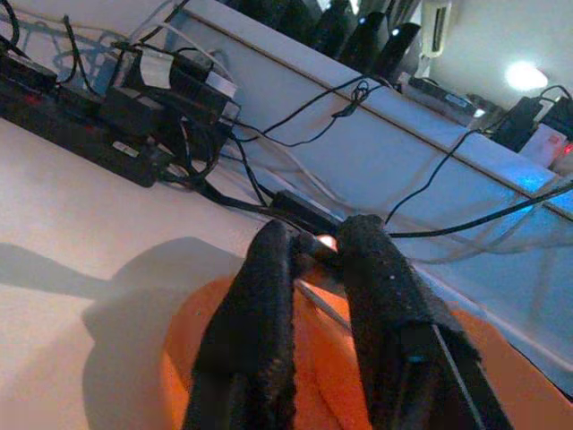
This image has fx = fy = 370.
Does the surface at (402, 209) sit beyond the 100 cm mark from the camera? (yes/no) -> No
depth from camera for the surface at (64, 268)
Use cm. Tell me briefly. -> The surface at (64, 268) has a depth from the camera of 19.6 cm.
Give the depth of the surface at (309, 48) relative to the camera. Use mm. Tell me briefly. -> In camera coordinates, the surface at (309, 48) has a depth of 552 mm.
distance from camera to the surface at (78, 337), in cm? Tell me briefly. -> From the viewpoint of this photo, the surface at (78, 337) is 16.1 cm away.
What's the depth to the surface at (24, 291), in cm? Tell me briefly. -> The range from the camera to the surface at (24, 291) is 16.9 cm.
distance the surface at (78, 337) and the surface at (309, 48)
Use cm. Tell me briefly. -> The 3D distance between the surface at (78, 337) and the surface at (309, 48) comes to 51.4 cm.
